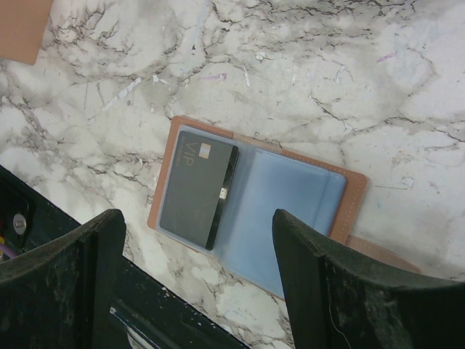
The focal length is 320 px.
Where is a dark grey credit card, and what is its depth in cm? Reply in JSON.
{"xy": [192, 185], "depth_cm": 25.4}
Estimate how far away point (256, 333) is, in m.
0.247
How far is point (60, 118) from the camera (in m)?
0.360
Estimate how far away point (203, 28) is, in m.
0.256
